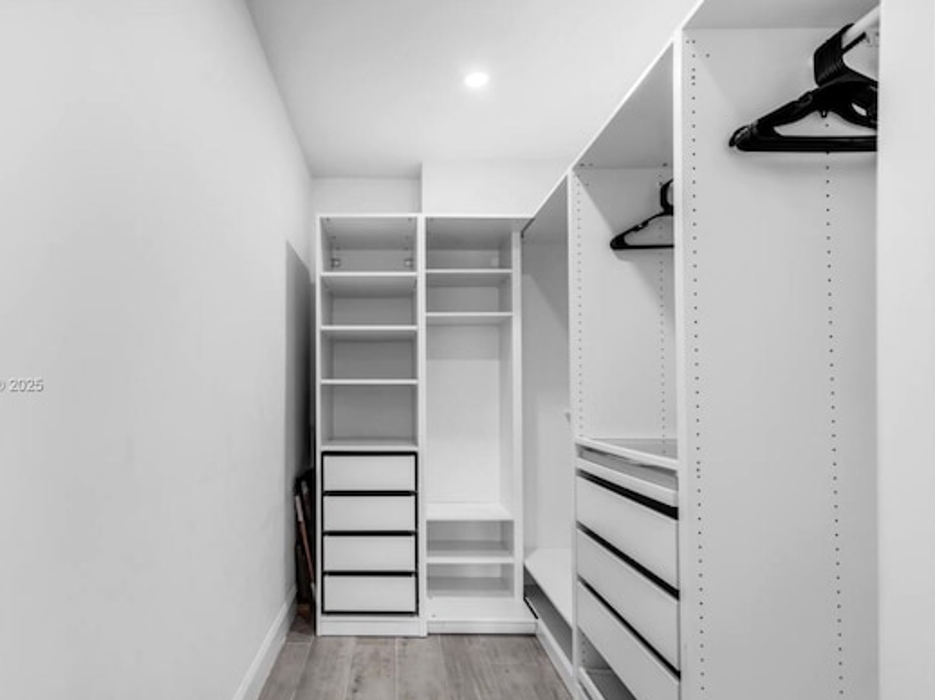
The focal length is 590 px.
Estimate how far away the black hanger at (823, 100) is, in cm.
135.1
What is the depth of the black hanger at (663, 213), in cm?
214.6
